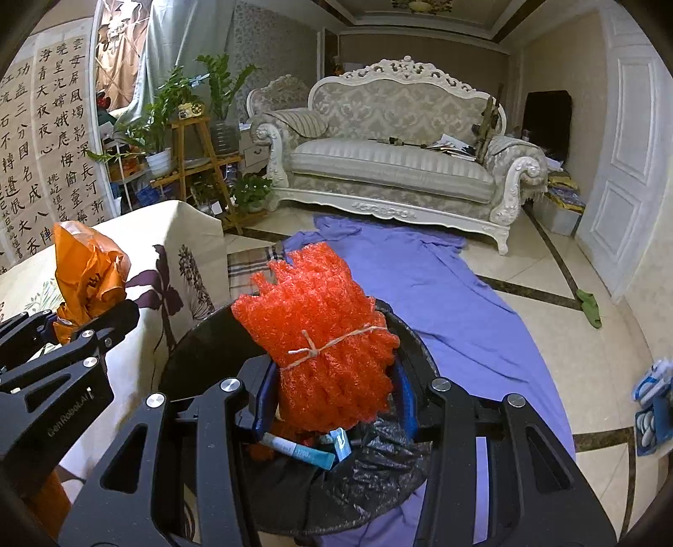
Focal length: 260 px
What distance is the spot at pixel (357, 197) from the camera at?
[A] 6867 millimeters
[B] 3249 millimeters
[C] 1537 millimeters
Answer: [C] 1537 millimeters
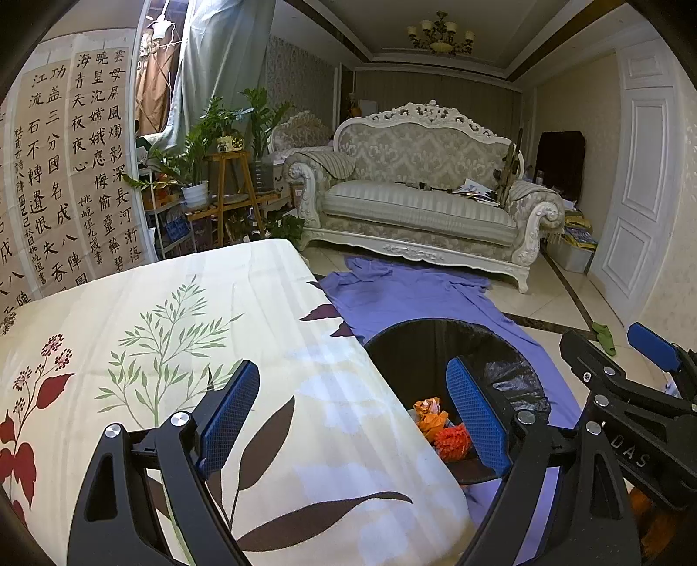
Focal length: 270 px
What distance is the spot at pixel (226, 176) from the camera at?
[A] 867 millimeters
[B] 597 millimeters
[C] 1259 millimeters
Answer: [C] 1259 millimeters
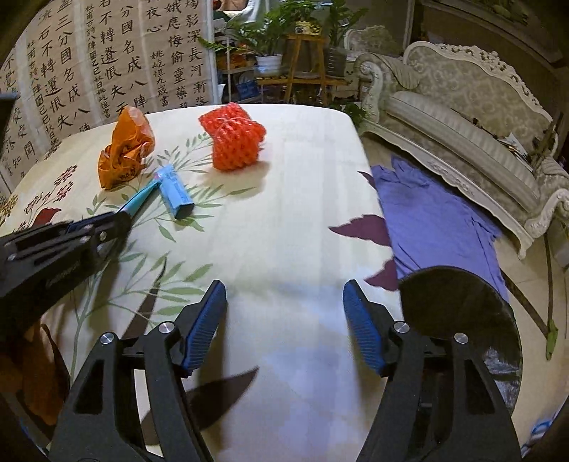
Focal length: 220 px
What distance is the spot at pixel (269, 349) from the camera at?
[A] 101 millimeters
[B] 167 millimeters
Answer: [A] 101 millimeters
